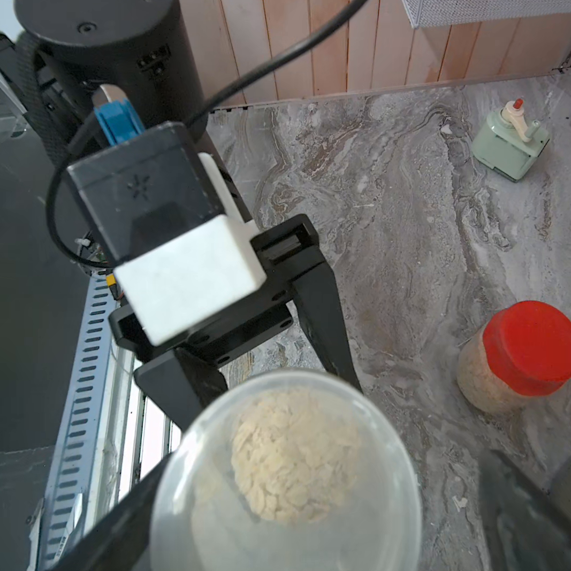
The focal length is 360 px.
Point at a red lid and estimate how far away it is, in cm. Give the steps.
Pixel: (531, 338)
Endpoints: (500, 378), (564, 314)
Span in the image = √((564 - 500)² + (378 - 314)²) = 91 px
Actual span ≈ 7.2 cm
Depth = focal length · actual span / span in the image = 360 · 7.2 / 91 = 28.5 cm
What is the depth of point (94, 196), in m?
0.087
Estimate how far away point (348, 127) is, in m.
0.594
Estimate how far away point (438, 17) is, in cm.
49.1
